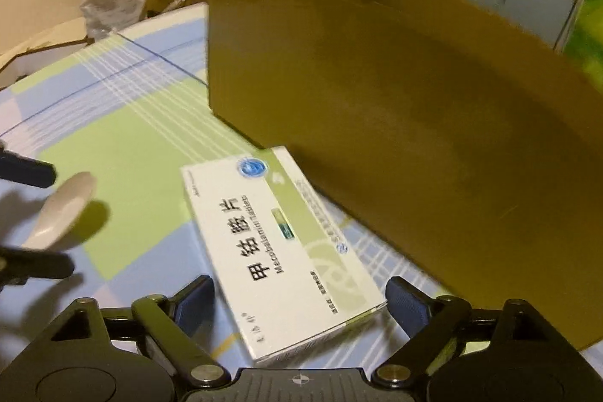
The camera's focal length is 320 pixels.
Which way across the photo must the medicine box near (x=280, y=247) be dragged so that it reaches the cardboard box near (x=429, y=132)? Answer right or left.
Right
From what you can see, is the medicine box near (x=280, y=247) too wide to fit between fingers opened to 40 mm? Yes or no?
Yes
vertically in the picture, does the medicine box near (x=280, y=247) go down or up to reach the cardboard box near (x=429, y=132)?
Up
